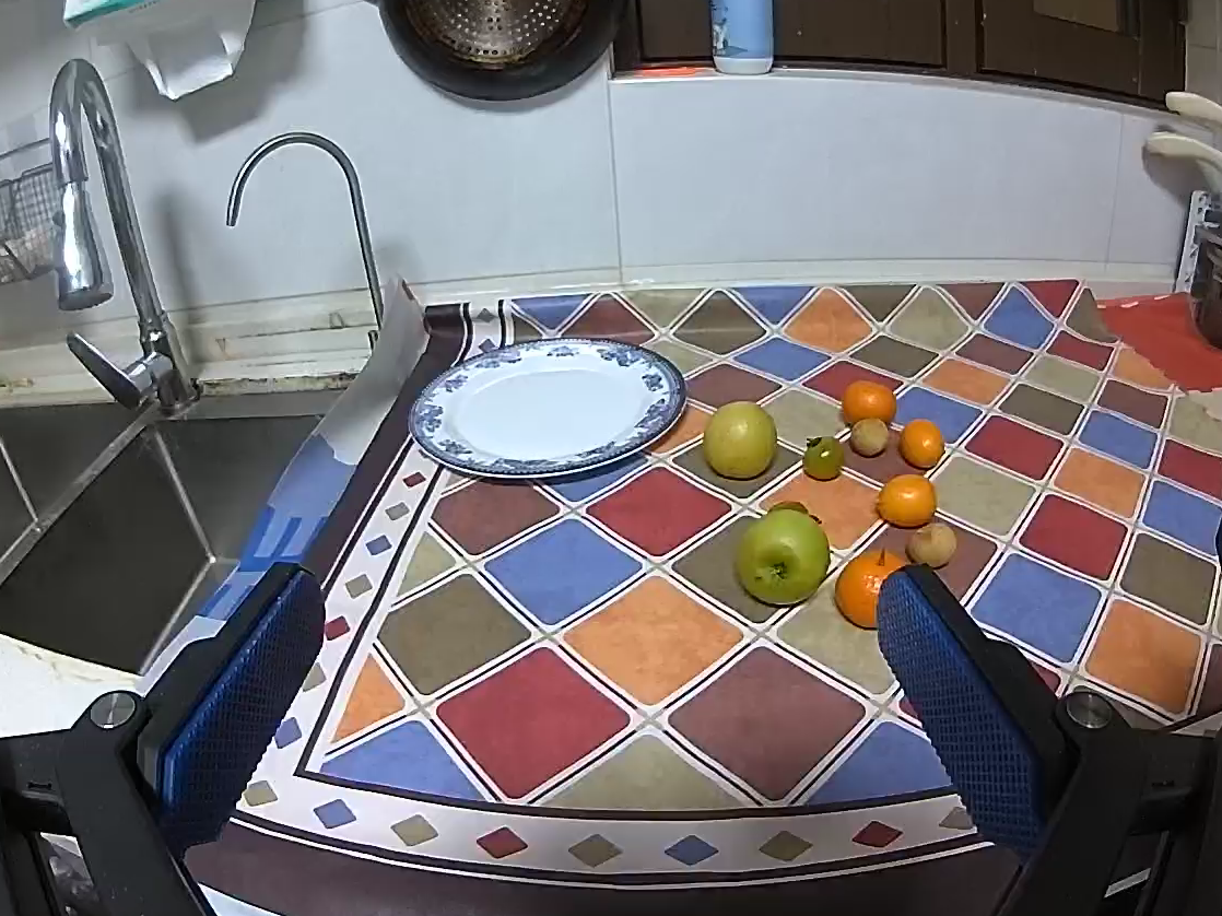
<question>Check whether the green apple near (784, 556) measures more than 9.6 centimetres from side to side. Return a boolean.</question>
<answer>False</answer>
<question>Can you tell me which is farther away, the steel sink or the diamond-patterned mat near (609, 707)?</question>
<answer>The steel sink</answer>
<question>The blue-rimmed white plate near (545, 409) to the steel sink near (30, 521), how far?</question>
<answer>Around 51.6 centimetres</answer>
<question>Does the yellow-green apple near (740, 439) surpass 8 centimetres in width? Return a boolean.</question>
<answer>False</answer>
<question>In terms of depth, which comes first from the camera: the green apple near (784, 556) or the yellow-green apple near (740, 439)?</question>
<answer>The green apple</answer>
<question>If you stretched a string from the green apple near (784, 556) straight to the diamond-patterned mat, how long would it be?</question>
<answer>Around 11.4 centimetres</answer>
